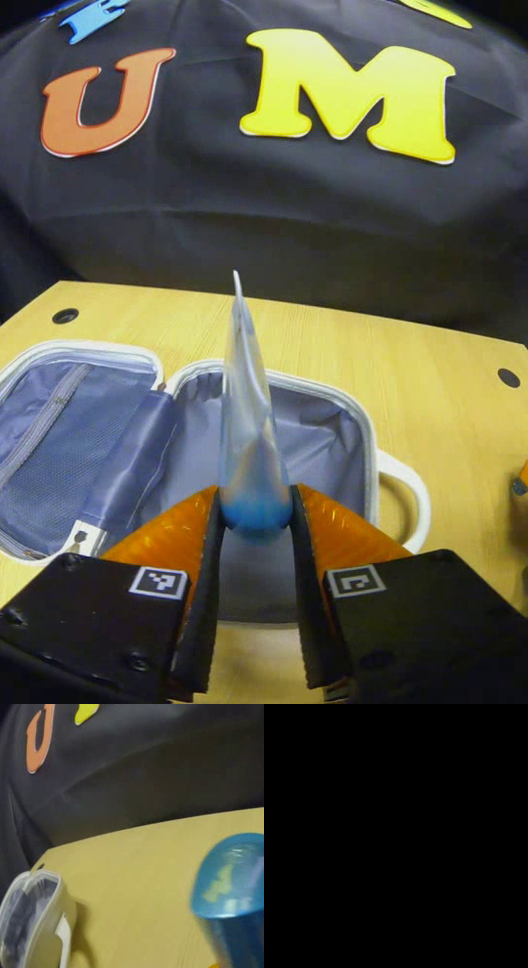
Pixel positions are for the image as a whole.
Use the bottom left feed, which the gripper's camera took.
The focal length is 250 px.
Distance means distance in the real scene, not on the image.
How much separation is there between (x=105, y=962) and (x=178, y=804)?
48.2 cm

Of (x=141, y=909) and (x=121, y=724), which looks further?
(x=121, y=724)

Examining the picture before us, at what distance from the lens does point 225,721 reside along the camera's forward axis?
486mm

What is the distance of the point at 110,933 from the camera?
325 millimetres

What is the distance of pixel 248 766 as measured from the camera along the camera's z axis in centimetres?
51.6

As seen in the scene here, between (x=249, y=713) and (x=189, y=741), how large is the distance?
0.157m

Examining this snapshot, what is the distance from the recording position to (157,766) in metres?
0.621

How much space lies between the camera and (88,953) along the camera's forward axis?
0.308 metres

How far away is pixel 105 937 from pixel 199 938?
0.140m

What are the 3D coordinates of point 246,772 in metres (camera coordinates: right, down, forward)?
(0.252, -0.177, 0.526)

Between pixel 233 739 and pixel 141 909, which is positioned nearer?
pixel 141 909

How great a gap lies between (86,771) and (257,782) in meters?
0.487

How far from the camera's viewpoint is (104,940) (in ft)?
1.040

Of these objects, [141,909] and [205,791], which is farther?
[205,791]

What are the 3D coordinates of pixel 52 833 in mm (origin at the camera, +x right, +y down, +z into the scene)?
(-286, -22, 834)

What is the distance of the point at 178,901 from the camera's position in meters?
0.326

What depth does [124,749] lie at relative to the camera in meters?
0.646
